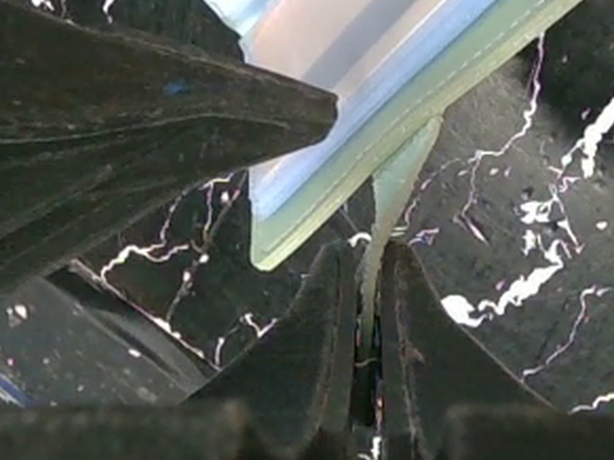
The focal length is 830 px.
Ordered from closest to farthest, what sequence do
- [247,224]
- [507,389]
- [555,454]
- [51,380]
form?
[555,454]
[507,389]
[247,224]
[51,380]

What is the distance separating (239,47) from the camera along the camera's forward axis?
0.790 feet

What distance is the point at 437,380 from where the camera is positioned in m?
0.087

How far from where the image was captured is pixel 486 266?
23.5cm

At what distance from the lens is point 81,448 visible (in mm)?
35

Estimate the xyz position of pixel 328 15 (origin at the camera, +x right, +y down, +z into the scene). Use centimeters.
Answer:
(0.5, -5.0, 18.9)

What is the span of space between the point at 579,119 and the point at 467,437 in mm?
186

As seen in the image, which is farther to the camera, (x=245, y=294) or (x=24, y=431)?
(x=245, y=294)

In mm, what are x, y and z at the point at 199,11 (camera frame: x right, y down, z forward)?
(-31, -64, 241)

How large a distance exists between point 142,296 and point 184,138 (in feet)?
0.581

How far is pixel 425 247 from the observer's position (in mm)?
241

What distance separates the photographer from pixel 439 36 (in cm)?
14.8

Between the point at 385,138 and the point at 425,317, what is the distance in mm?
53

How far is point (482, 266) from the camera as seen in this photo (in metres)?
0.235

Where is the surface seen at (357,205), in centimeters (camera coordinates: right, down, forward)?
(1.5, -0.7, 24.6)

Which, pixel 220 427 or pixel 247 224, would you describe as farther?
pixel 247 224

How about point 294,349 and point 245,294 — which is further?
point 245,294

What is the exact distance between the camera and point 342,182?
162 millimetres

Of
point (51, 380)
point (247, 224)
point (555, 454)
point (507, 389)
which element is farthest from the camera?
point (51, 380)

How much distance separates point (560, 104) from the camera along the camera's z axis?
0.205 metres

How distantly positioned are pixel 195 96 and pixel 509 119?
12.1 cm

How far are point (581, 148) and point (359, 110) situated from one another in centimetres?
7.6
